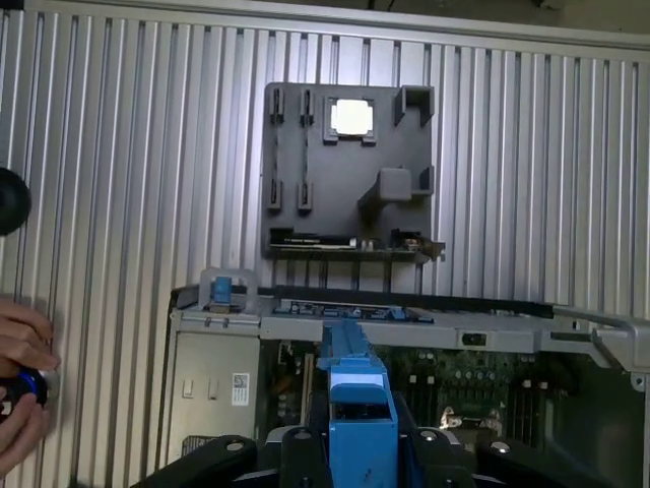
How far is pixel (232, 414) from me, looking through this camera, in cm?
Close to 31.3 centimetres.
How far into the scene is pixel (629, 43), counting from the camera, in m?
I'd say 0.525 metres.
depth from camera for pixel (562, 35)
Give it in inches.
Somewhere near 20.4 inches.
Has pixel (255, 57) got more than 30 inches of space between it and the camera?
No.
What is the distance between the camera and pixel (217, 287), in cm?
That's 31.9 centimetres.
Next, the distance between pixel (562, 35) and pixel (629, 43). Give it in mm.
That's roughly 93 millimetres.
